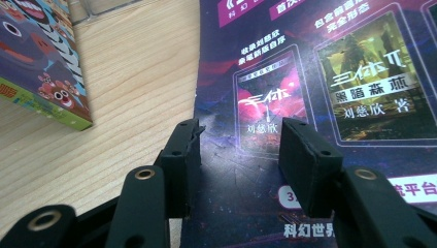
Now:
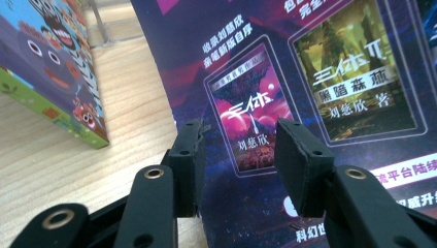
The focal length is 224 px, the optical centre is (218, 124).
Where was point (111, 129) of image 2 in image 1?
[96, 108]
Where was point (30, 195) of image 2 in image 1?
[11, 187]
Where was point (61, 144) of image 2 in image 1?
[43, 129]
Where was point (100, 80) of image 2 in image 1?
[84, 57]
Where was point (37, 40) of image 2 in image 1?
out of view
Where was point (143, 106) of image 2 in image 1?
[131, 80]
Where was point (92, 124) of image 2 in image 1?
[68, 103]
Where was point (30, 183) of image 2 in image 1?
[11, 173]
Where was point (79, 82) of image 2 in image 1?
[52, 57]
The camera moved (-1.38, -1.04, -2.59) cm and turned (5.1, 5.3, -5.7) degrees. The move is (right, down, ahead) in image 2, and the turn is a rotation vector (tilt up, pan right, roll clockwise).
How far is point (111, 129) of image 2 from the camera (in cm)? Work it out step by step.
In image 1: (96, 108)
Lens distortion: small
Without the rotation = (96, 108) rotated by (-5.1, -5.3, 5.7) degrees = (70, 114)
Parallax in x = 70 - 111 = -41 px
Pixels from centre = 70 - 218 = -148 px
Depth = (focal length * move right - pixels from centre * move ahead) / parallax = (224 * (-1.38) - (-148) * (-2.59)) / (-41) = (-309.12 - 383.32) / (-41) = -692.44 / (-41) = 16.9 cm
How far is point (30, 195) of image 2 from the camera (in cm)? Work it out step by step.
In image 1: (11, 187)
Lens distortion: small
Without the rotation = (11, 187) rotated by (-5.1, -5.3, 5.7) degrees = (-45, 192)
Parallax in x = -45 - 30 = -75 px
Pixels from centre = -45 - 218 = -263 px
Depth = (focal length * move right - pixels from centre * move ahead) / parallax = (224 * (-1.38) - (-263) * (-2.59)) / (-75) = (-309.12 - 681.17) / (-75) = -990.29 / (-75) = 13.2 cm
